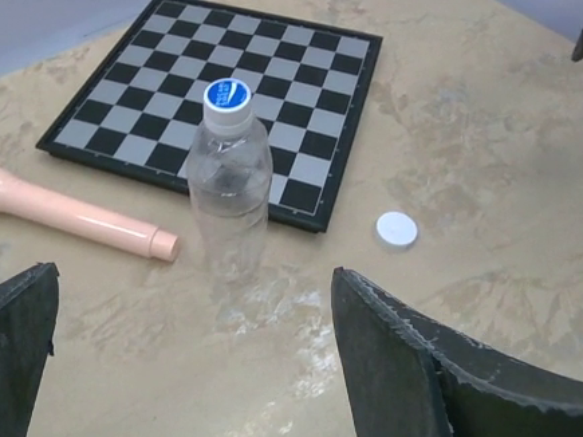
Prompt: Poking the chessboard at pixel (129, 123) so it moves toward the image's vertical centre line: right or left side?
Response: left

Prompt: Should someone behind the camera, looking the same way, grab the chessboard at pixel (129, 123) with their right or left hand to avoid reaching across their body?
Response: left

